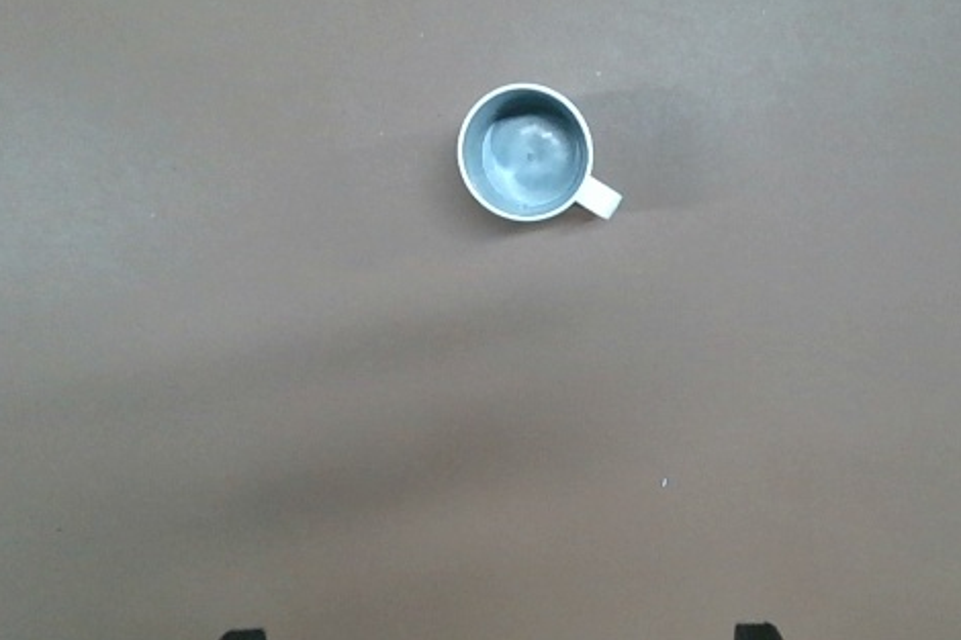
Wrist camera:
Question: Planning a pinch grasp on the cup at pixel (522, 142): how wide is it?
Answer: Roughly 91 millimetres

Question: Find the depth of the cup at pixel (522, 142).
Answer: Roughly 559 millimetres

